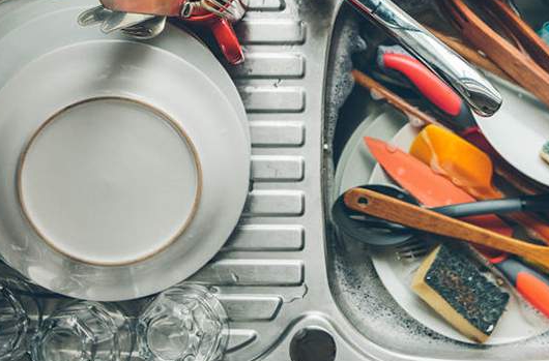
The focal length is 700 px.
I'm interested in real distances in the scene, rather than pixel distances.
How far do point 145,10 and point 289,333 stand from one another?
1.03 feet

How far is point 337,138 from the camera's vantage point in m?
0.71

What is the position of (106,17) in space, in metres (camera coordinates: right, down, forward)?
(-0.12, -0.12, 0.52)

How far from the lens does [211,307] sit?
63cm

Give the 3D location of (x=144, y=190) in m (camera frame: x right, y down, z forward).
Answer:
(-0.11, 0.01, 0.58)

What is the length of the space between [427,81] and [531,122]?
0.11 m

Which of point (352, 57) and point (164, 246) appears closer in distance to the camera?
point (164, 246)

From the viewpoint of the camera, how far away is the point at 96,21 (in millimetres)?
526

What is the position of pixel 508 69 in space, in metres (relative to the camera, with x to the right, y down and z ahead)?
(0.23, -0.11, 0.66)

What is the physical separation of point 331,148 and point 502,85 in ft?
0.59

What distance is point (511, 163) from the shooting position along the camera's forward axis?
0.67 metres

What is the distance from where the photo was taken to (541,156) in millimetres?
664

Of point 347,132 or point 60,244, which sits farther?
point 347,132

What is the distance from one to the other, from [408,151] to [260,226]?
173mm

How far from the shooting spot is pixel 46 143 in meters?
0.57

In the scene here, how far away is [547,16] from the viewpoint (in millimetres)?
699

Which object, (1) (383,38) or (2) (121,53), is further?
(1) (383,38)

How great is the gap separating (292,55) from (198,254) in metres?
0.20

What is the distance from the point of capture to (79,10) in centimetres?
56

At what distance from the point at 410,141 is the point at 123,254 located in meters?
0.30

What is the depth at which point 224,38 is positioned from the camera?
580 mm
